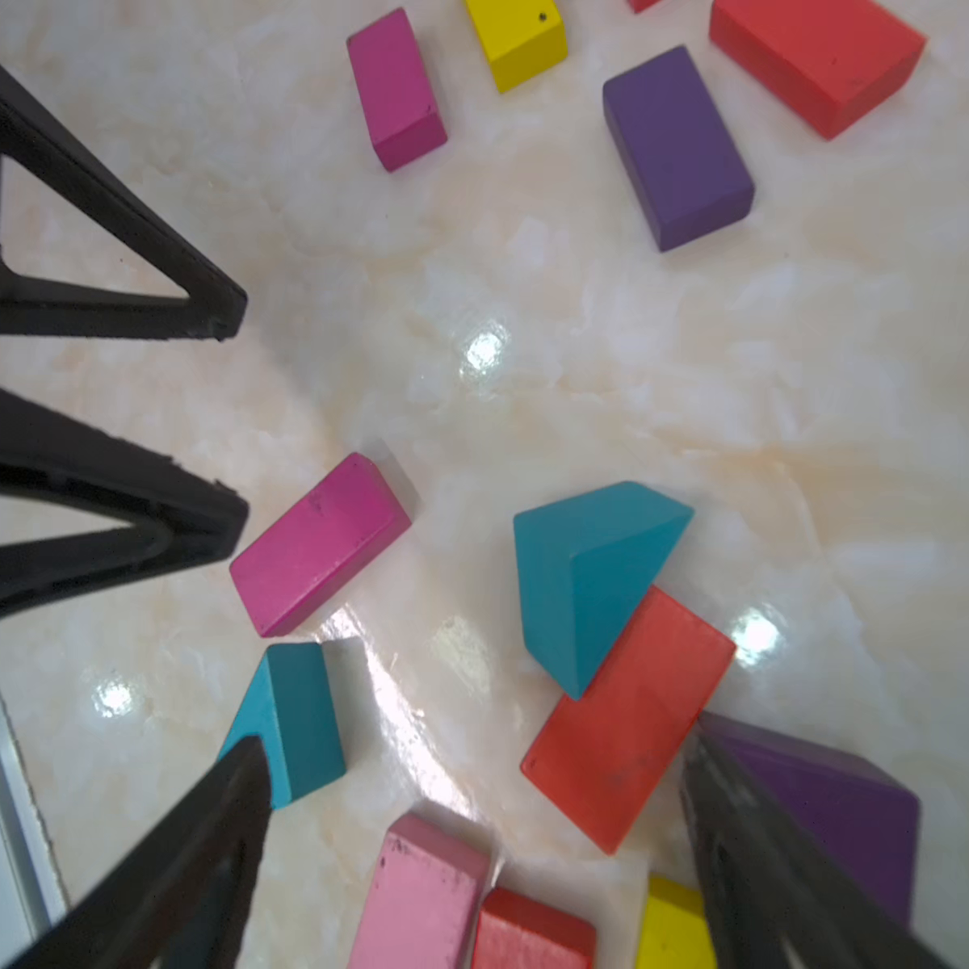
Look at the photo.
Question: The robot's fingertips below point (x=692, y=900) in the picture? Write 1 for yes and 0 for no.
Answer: 0.

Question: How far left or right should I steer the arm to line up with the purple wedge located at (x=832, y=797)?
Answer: 0.074 m to the right, more or less.

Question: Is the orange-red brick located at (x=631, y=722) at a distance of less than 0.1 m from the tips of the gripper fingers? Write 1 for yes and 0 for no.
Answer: 1

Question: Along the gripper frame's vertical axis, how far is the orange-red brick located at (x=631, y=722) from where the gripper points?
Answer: You'd move 0.030 m down.

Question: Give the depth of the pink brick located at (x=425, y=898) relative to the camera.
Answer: About 0.141 m from the camera.

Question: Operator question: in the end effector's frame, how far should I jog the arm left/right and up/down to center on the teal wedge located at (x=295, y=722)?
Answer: It's 0.052 m to the left and 0.043 m down.

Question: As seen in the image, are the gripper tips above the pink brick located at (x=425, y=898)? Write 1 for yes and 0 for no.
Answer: 1.

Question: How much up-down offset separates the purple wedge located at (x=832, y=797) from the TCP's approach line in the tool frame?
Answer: Offset is 0.020 m down.

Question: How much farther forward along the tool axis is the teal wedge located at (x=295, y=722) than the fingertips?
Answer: 0.045 m or so.

